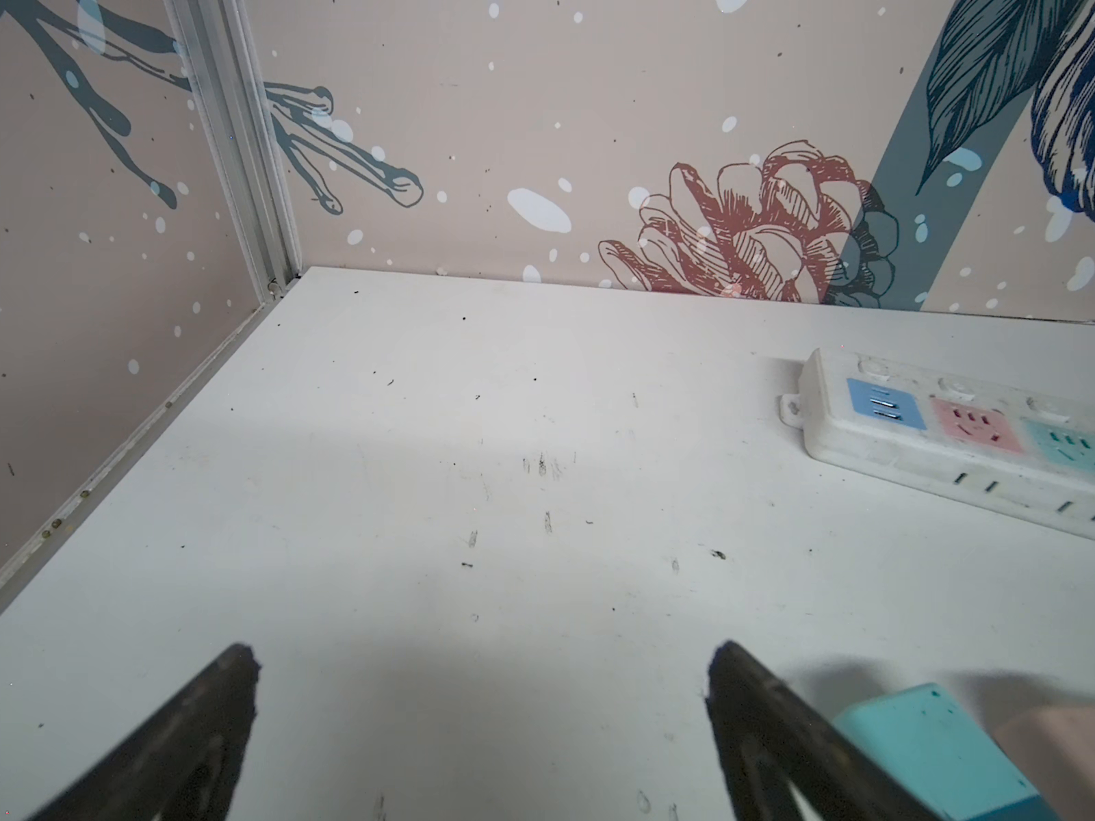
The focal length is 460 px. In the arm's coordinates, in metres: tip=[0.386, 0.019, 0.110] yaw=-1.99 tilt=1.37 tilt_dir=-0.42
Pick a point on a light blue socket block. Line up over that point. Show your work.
Light blue socket block: pixel (913, 728)
Going straight down, the gripper lands at: (473, 811)
Offset right in the image ≈ 0.144 m
Offset up in the image ≈ 0.013 m
Image right, in the arm's axes = (cos(yaw), sin(yaw)) = (cos(-1.99), sin(-1.99)) = (-0.407, -0.913)
Image up, in the arm's axes = (-sin(yaw), cos(yaw)) = (0.913, -0.407)
Move = offset right * image right + offset up * image up = 0.144 * (-0.407, -0.913) + 0.013 * (0.913, -0.407) = (-0.047, -0.137) m
Target = tip + move = (0.386, 0.019) + (-0.047, -0.137) = (0.339, -0.118) m
Distance to move = sqrt((-0.047)^2 + (-0.137)^2) = 0.145 m
Lined up before the move (within 0.02 m)? 0.145 >= 0.02, so no
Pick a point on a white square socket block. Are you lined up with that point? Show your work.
White square socket block: pixel (1023, 466)
Going straight down, the gripper lands at: (473, 811)
Offset right in the image ≈ 0.276 m
Offset up in the image ≈ 0.116 m
Image right, in the arm's axes = (cos(yaw), sin(yaw)) = (cos(-1.99), sin(-1.99)) = (-0.407, -0.913)
Image up, in the arm's axes = (-sin(yaw), cos(yaw)) = (0.913, -0.407)
Move = offset right * image right + offset up * image up = 0.276 * (-0.407, -0.913) + 0.116 * (0.913, -0.407) = (-0.006, -0.299) m
Target = tip + move = (0.386, 0.019) + (-0.006, -0.299) = (0.380, -0.280) m
Distance to move = sqrt((-0.006)^2 + (-0.299)^2) = 0.299 m
Lined up (within 0.02 m)? 0.299 >= 0.02, so no
